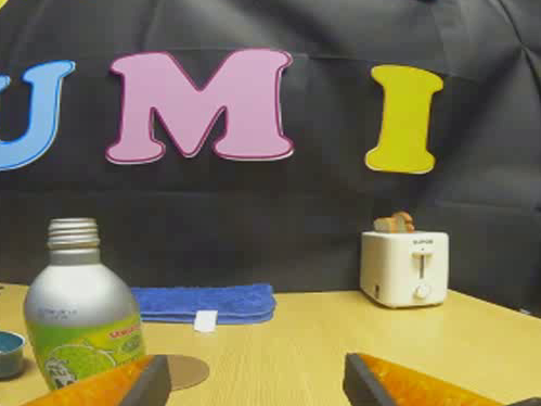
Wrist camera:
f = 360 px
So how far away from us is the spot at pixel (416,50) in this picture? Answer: 27in
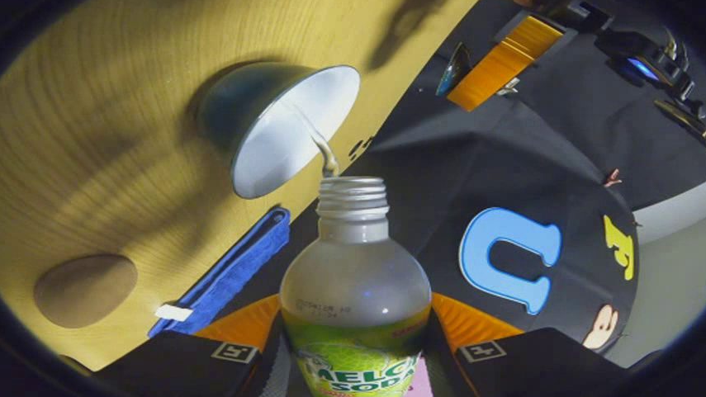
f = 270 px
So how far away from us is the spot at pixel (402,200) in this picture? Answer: 23in
